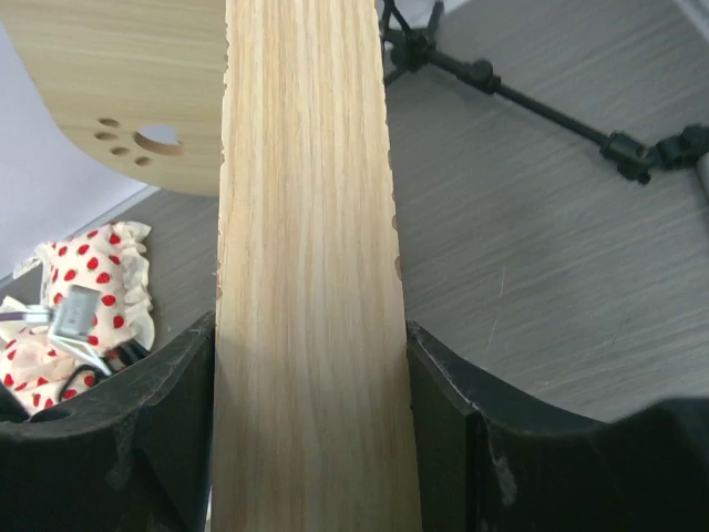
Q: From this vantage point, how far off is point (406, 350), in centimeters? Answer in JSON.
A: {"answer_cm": 12.2}
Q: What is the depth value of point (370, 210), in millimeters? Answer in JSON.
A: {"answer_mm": 139}
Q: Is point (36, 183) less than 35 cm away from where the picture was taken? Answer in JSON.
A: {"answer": false}
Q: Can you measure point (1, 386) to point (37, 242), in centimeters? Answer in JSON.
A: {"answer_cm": 56.0}
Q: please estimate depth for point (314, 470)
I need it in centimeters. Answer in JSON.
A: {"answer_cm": 11.4}
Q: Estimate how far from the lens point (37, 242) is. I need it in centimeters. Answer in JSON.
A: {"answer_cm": 75.0}
